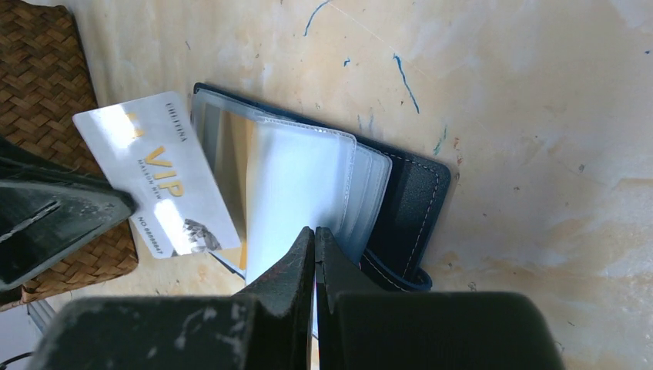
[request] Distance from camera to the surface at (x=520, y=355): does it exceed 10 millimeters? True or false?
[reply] true
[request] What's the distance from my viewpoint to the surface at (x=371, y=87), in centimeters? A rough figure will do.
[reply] 13 centimeters
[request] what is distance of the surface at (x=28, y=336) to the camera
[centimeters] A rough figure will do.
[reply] 67 centimeters
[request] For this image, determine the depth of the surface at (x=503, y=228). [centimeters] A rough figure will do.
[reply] 11 centimeters
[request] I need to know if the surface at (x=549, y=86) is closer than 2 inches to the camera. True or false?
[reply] false
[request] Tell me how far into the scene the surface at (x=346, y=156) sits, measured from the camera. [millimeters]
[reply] 138 millimeters
